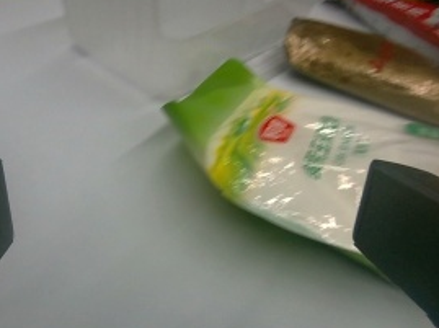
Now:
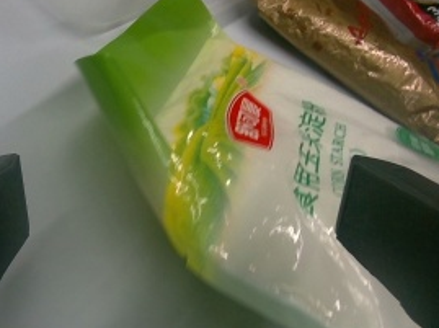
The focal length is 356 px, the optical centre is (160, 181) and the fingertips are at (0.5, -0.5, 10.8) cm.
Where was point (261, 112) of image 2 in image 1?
[286, 125]
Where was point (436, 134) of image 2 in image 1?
out of view
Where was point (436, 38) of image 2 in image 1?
out of view
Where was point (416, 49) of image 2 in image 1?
out of view
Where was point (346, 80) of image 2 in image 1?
[377, 101]
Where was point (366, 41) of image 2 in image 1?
[387, 68]
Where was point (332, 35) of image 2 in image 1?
[353, 70]
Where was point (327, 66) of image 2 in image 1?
[356, 92]
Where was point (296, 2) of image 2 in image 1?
[320, 53]
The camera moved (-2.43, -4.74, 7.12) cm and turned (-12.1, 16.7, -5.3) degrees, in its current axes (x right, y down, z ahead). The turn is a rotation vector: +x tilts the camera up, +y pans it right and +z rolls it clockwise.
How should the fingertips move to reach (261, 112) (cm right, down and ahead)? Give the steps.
Match in image 1: (286, 125)
Lens distortion: small
Without the rotation = (286, 125) rotated by (12.1, -16.7, 5.3) degrees = (189, 57)
Shift in x = 189 − 261 = -72 px
Pixels from centre = 189 − 160 = 29 px
Depth = (focal length × move right − pixels from centre × move ahead) / shift = (356 × (-2.43) − 29 × 7.12) / (-72) = (-865.08 − 206.48) / (-72) = -1071.56 / (-72) = 14.9 cm
Right of the camera = (x − centre x) × depth / focal length = (261 − 160) × 14.9 / 356 = 4.2 cm
Down from the camera = (y − centre y) × depth / focal length = (112 − 181) × 14.9 / 356 = -2.9 cm
Offset = (right, down, depth) − fingertips = (4.2, -2.9, 14.9) − (0.5, -0.5, 10.8) = (3.7, -2.4, 4.1) cm
Between the fingers? no
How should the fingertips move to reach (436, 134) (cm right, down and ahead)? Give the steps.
Match in image 1: out of view, so can't triangulate
Estimated depth ≈ 22.4 cm
Right of the camera ≈ 17.6 cm
Down from the camera ≈ -3.0 cm
Offset = (right, down, depth) − fingertips = (17.6, -3.0, 22.4) − (0.5, -0.5, 10.8) = (17.1, -2.5, 11.6) cm
Between the fingers? no
